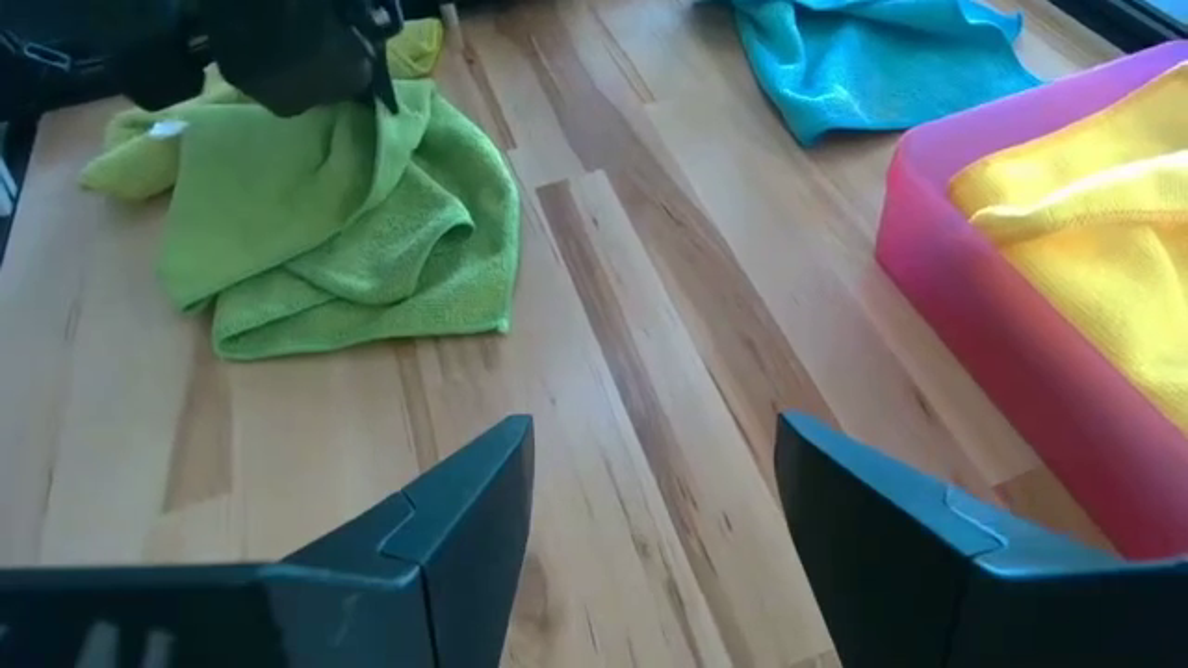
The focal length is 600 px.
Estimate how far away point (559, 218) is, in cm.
36.3
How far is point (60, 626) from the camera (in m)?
0.036
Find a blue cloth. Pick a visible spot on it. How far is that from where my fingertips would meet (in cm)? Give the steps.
Where the fingertips would meet: at (656, 438), depth ≈ 10.9 cm
Blue cloth: at (867, 64), depth ≈ 40.0 cm
Forward = object depth - fingertip depth = 40.0 - 10.9 = 29.1 cm
Right of the fingertips ≈ 17.0 cm
Down from the fingertips ≈ -20.1 cm
Straight-line distance = sqrt(forward^2 + right^2 + down^2) = sqrt(29.1^2 + 17.0^2 + (-20.1)^2) = 39.2 cm
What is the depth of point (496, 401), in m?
0.295
